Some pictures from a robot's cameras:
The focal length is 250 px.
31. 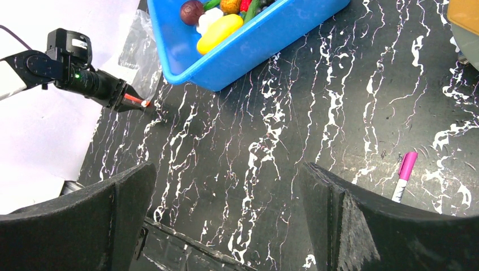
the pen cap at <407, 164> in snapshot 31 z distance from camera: 33.7 cm
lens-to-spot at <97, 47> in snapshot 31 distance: 77.3 cm
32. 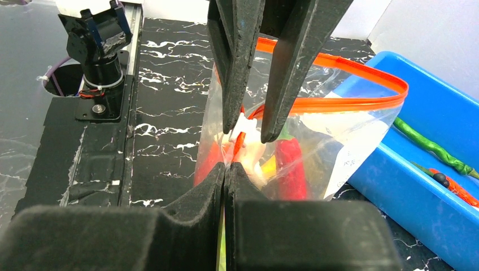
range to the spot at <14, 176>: 32.9 cm
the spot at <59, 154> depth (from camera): 35.9 cm
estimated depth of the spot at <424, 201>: 33.7 cm
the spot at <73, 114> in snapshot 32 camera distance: 40.7 cm
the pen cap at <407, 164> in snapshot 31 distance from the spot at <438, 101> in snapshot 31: 10.3 cm
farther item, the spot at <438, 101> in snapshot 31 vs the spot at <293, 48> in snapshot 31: the spot at <293, 48> in snapshot 31
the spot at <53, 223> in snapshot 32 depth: 3.2 cm
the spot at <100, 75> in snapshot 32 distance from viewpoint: 41.1 cm
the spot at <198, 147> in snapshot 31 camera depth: 54.1 cm
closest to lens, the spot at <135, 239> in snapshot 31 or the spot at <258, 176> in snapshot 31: the spot at <135, 239> in snapshot 31
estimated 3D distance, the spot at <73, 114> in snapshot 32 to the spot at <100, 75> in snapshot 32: 7.8 cm
